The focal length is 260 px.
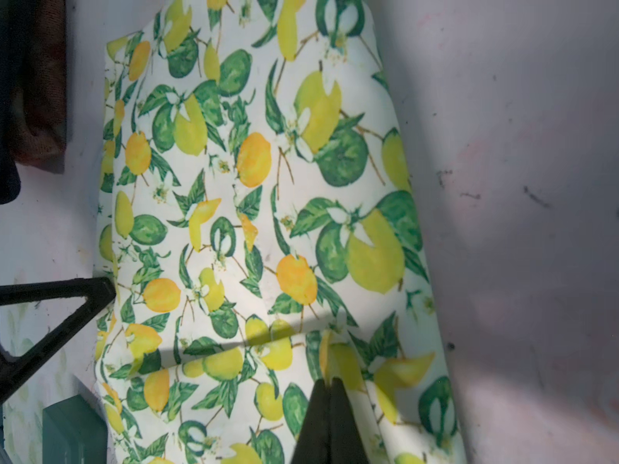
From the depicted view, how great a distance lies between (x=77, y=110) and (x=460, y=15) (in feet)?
1.035

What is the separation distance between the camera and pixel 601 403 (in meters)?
0.078

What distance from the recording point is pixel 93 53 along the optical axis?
23.7cm

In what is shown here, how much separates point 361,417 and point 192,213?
4.93 inches

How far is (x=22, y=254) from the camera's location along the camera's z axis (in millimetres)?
351

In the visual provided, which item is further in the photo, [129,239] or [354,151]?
[129,239]

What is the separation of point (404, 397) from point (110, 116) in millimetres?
240

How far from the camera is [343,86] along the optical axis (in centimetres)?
9.9

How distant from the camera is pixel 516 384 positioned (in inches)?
3.52

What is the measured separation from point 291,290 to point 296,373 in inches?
1.35

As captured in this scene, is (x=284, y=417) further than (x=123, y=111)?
No

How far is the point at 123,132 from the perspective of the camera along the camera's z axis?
17.6 centimetres

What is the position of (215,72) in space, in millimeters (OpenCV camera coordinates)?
(-46, -73, 134)

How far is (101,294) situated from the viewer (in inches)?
7.12

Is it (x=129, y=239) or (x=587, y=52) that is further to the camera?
(x=129, y=239)

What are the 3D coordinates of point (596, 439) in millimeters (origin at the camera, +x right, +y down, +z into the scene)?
(95, 64, 78)

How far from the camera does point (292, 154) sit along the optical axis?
11.3cm
